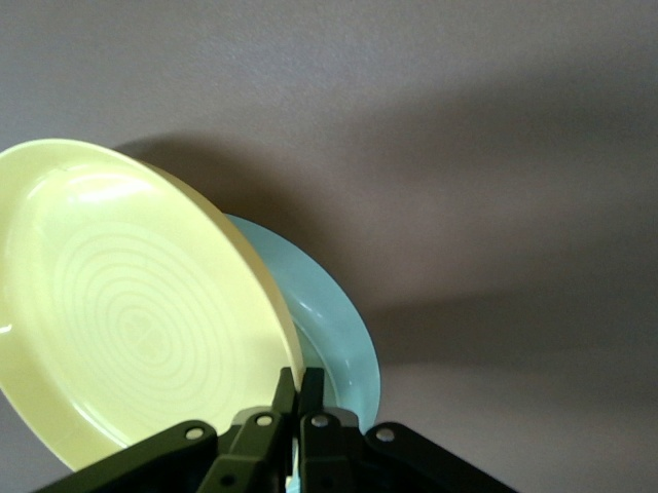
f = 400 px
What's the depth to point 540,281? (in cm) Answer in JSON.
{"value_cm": 16}
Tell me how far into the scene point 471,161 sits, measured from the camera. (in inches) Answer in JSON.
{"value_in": 6}
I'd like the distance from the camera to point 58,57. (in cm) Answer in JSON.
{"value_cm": 18}
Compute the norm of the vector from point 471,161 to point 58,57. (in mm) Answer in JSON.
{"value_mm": 188}
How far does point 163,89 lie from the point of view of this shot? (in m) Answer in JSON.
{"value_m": 0.17}
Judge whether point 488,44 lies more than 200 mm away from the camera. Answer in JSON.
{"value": false}
